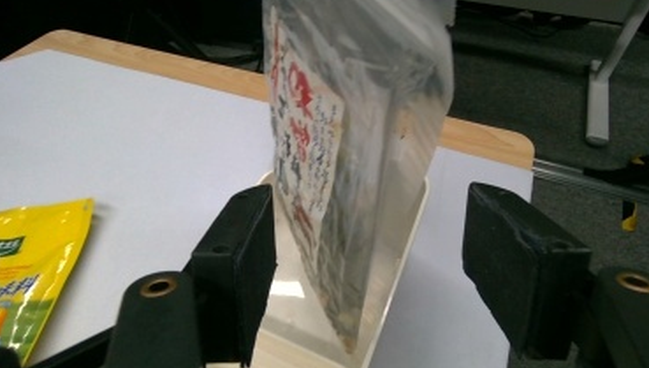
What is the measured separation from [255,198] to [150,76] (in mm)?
523

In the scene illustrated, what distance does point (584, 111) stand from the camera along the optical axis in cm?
143.5

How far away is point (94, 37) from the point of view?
2.158ft

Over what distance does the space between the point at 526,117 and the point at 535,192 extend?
0.369 meters

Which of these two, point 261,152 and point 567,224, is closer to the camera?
point 261,152

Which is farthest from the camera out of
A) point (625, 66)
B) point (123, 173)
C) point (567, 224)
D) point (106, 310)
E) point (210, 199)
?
point (625, 66)

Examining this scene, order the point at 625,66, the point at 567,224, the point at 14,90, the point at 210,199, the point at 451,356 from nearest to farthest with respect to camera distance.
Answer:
the point at 451,356 < the point at 210,199 < the point at 14,90 < the point at 567,224 < the point at 625,66

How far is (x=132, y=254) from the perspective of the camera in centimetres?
35.6

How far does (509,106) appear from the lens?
4.832 feet

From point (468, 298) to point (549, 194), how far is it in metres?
1.080

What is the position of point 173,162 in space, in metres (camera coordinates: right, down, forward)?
(-0.168, -0.023, 0.430)

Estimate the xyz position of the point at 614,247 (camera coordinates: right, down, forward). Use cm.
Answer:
(84.1, 18.3, 107.1)

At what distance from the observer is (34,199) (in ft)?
1.331

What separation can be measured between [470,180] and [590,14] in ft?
4.739

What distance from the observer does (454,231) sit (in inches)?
14.02

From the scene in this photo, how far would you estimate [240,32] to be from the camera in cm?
174.9

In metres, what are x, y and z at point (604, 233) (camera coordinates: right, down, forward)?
(0.833, 0.147, 1.103)

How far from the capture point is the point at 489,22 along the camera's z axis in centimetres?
189.3

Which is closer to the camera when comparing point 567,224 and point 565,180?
point 567,224

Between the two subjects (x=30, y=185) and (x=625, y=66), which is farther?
(x=625, y=66)

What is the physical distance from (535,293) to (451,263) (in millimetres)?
281

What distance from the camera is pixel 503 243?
0.256ft

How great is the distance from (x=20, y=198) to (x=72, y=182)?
0.168 feet
